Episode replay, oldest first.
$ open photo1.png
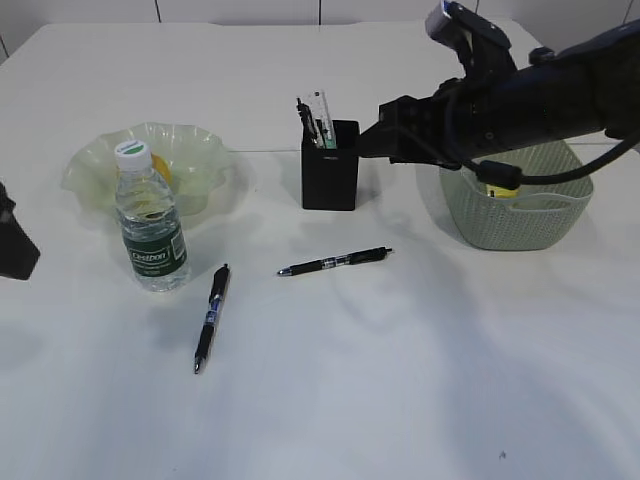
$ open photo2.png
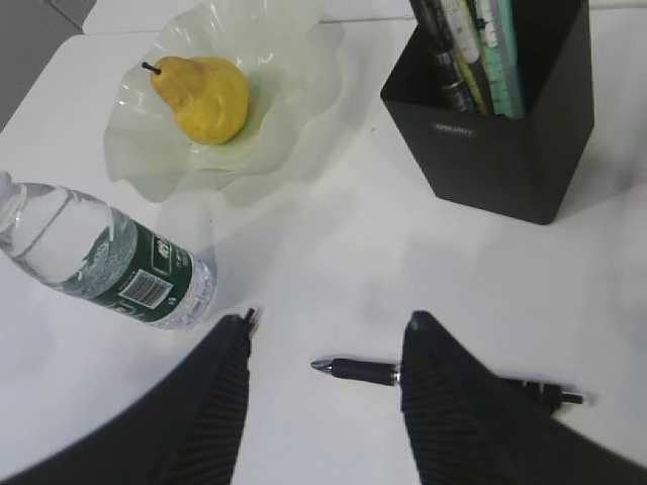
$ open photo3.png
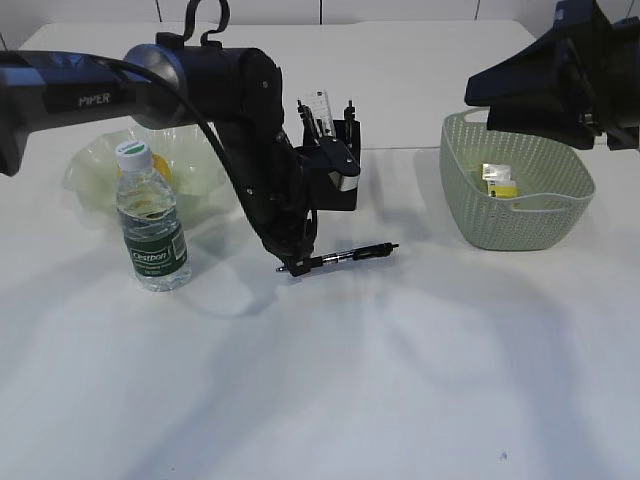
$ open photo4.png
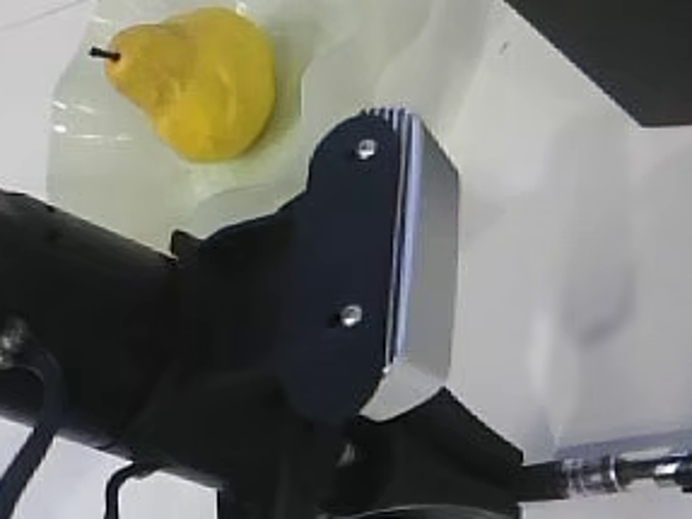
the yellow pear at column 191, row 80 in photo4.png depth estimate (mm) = 549
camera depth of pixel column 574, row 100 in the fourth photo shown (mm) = 469
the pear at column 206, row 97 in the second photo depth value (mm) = 405
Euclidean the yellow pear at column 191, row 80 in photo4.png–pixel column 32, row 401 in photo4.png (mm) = 270
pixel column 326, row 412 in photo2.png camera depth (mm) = 295
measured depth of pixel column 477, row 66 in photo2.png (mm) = 263
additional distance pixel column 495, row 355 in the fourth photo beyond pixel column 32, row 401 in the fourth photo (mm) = 137
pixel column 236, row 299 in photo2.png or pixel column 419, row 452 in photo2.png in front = pixel column 419, row 452 in photo2.png
